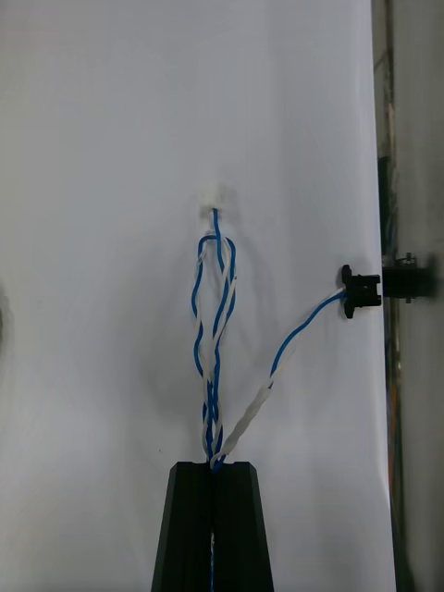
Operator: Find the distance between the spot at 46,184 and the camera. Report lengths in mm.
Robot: 107
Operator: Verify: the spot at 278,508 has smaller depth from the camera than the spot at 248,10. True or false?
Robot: false
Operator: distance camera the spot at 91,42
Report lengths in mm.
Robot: 98
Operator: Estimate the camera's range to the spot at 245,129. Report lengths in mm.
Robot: 100
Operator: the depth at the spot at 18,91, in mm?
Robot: 102
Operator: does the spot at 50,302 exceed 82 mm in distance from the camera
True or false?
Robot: true
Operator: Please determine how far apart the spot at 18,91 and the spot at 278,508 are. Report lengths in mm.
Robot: 156
